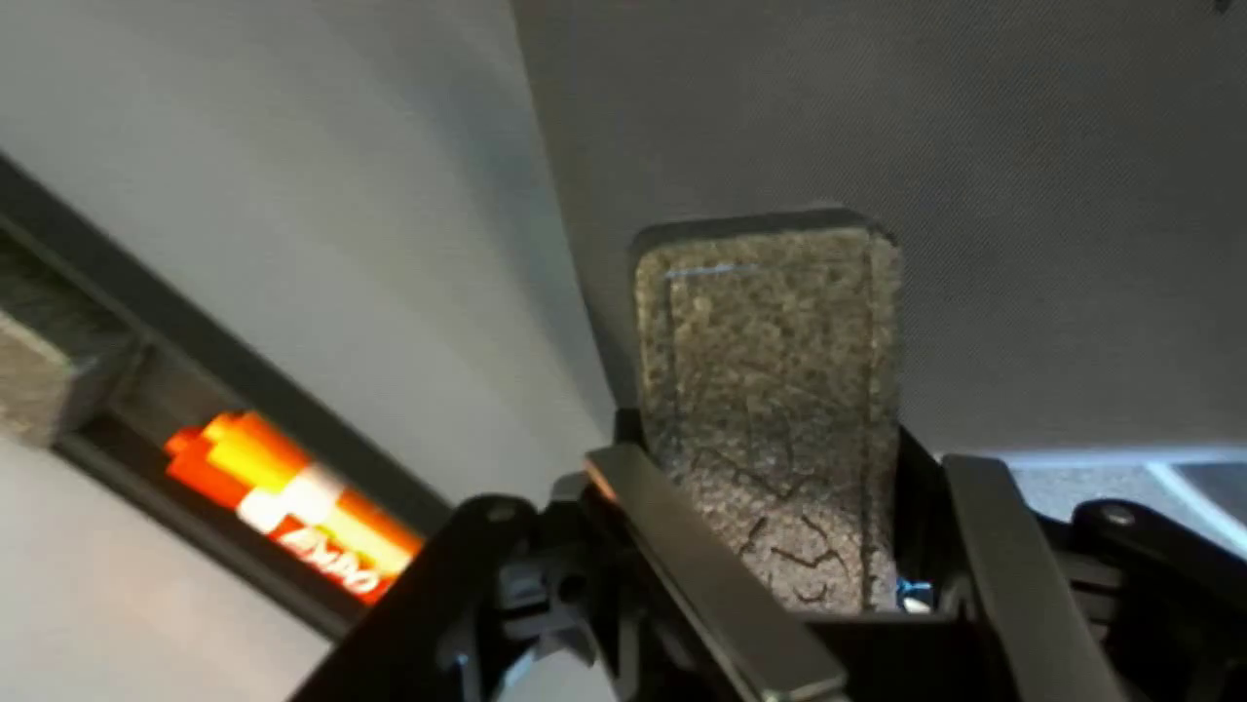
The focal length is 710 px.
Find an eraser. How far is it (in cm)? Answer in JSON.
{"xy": [770, 322], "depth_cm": 13.9}
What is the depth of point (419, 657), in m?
0.08
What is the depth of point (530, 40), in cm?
30.0
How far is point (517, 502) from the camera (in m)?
0.11
